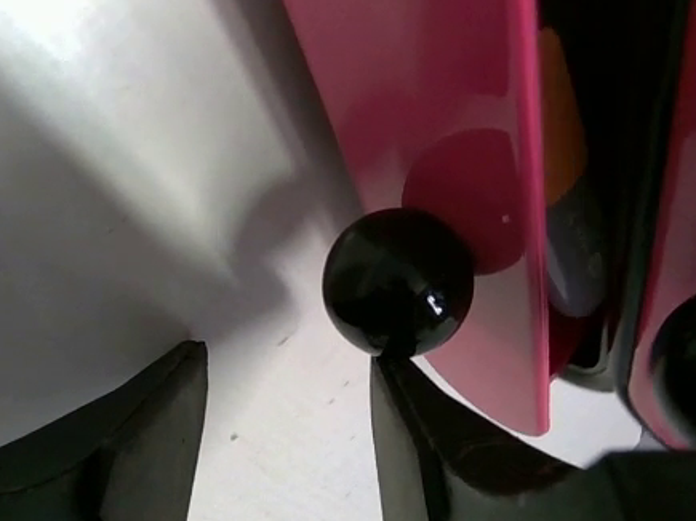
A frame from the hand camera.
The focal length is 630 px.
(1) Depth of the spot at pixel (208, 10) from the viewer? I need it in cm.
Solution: Depth: 11.2 cm.
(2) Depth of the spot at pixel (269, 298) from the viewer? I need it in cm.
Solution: Depth: 16.0 cm.
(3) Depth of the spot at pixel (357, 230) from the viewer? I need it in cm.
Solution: Depth: 12.5 cm.
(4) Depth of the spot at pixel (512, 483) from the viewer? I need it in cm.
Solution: Depth: 6.8 cm.
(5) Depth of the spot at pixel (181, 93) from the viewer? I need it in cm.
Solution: Depth: 11.6 cm.
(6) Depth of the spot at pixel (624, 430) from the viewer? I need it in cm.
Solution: Depth: 63.2 cm.
